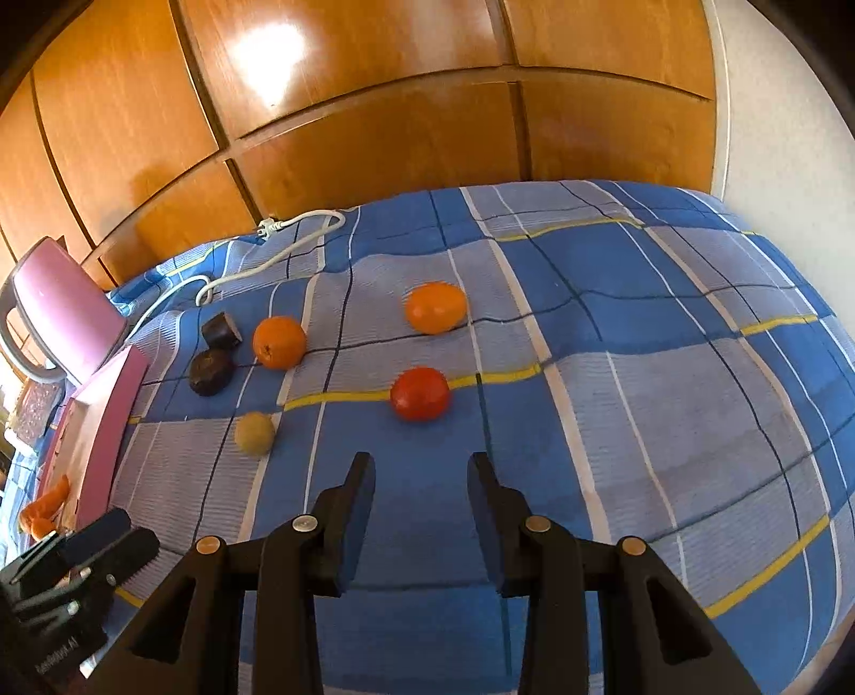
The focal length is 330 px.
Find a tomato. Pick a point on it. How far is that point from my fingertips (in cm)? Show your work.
Where the fingertips would meet: at (422, 462), depth ~ 12.9 cm
Tomato: at (420, 394), depth ~ 16.1 cm
Ahead = object depth - fingertip depth = 16.1 - 12.9 = 3.2 cm
Right of the fingertips ~ -0.1 cm
Down from the fingertips ~ -2.5 cm
Total distance = sqrt(ahead**2 + right**2 + down**2) = sqrt(3.2**2 + (-0.1)**2 + (-2.5)**2) = 4.1 cm
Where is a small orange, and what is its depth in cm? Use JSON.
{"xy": [277, 339], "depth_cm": 20.8}
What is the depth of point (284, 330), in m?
0.210
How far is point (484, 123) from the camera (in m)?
0.330
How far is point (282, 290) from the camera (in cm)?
29.1
